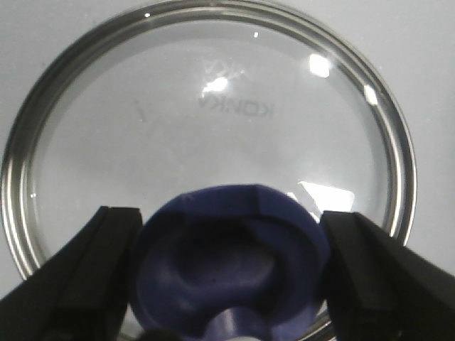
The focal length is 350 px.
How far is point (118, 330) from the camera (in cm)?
8.6
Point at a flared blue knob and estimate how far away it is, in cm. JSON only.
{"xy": [227, 263], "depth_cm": 9.4}
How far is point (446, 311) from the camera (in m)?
0.068
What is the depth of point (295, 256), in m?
0.094
